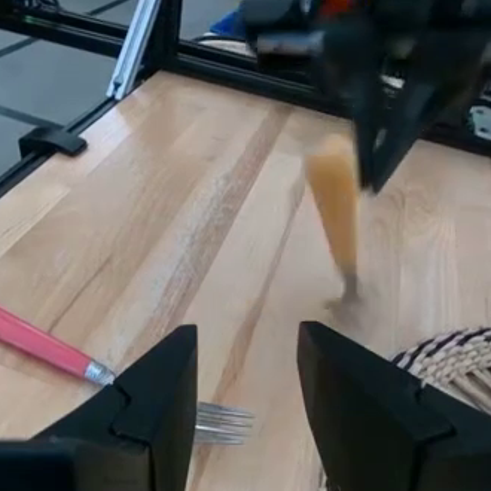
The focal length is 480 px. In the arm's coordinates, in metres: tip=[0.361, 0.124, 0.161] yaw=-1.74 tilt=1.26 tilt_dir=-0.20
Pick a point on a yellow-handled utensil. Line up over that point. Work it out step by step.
Yellow-handled utensil: pixel (335, 212)
Going straight down, the gripper lands: below the image
Offset right in the image ≈ 0.071 m
Offset up in the image ≈ 0.151 m
Image right, in the arm's axes = (cos(yaw), sin(yaw)) = (cos(-1.74), sin(-1.74)) = (-0.168, -0.986)
Image up, in the arm's axes = (-sin(yaw), cos(yaw)) = (0.986, -0.168)
Move = offset right × image right + offset up × image up = 0.071 × (-0.168, -0.986) + 0.151 × (0.986, -0.168) = (0.137, -0.095) m
New position = tip + move = (0.361, 0.124) + (0.137, -0.095) = (0.498, 0.029) m
Length of the move = √(0.137² + (-0.095)²) = 0.167 m
Lined up to begin with (within 0.02 m)? 0.167 ≥ 0.02, so no
